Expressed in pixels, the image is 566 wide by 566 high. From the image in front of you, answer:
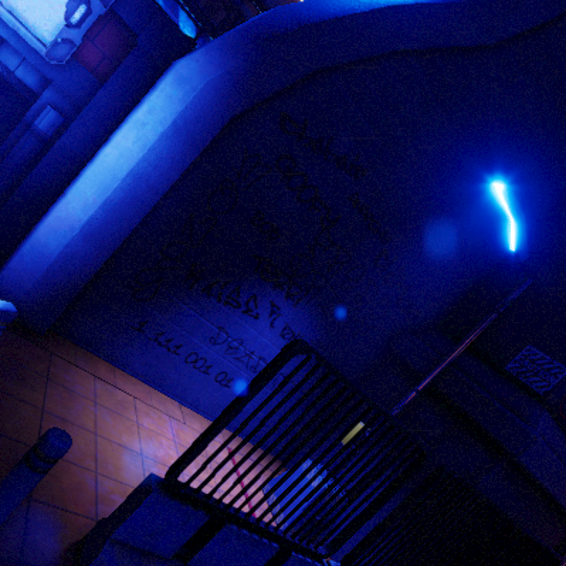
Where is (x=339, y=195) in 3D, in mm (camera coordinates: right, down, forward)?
(970, -1417, 7895)

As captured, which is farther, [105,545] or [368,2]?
[368,2]

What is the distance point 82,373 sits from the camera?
6.63 meters

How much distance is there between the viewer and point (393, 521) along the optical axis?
4.87 meters

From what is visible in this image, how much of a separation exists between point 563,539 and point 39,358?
37.0 feet

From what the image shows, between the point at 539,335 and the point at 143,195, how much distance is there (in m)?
7.07

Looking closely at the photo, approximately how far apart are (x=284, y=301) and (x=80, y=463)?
4.37m

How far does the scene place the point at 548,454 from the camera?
21.2 feet

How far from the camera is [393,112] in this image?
25.3 feet

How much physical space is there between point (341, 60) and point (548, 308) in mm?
5612

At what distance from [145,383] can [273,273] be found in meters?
2.96

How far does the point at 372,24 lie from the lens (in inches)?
268

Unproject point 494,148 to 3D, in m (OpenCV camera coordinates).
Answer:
(3.89, -2.40, 8.63)

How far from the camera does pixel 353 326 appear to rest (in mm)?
9002

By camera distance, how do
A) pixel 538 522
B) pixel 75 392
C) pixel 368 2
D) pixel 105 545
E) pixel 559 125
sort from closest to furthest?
pixel 105 545, pixel 75 392, pixel 368 2, pixel 538 522, pixel 559 125

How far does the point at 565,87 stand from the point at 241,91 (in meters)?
6.18

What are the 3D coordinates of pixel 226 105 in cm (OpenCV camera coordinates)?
(-75, -231, 651)

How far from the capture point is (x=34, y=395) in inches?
213

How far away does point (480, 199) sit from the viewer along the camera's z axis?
352 inches

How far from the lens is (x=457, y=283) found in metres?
9.52

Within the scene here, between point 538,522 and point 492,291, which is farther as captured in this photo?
point 492,291

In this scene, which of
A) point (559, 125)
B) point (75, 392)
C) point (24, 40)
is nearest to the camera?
point (75, 392)

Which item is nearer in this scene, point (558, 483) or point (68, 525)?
point (68, 525)
